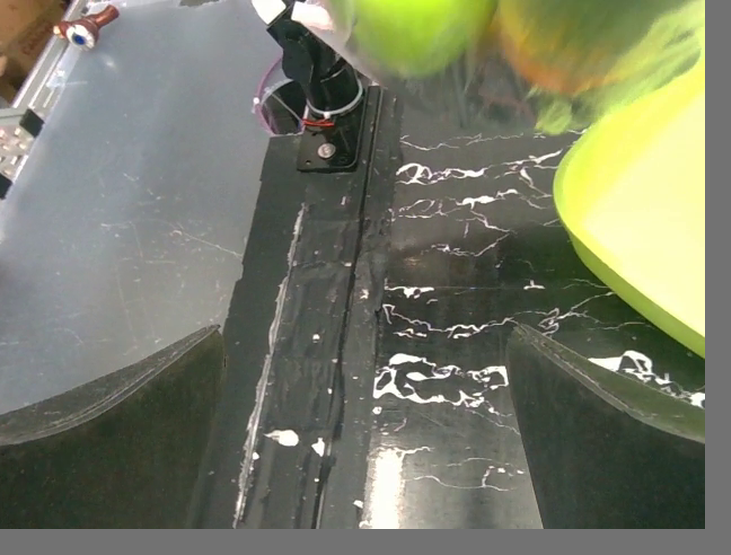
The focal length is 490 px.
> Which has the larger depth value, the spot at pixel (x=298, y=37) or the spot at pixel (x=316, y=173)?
the spot at pixel (x=316, y=173)
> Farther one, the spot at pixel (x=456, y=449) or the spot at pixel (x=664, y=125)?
the spot at pixel (x=664, y=125)
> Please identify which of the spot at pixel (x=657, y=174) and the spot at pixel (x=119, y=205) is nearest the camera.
the spot at pixel (x=657, y=174)
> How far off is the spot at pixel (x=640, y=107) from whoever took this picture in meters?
0.409 m
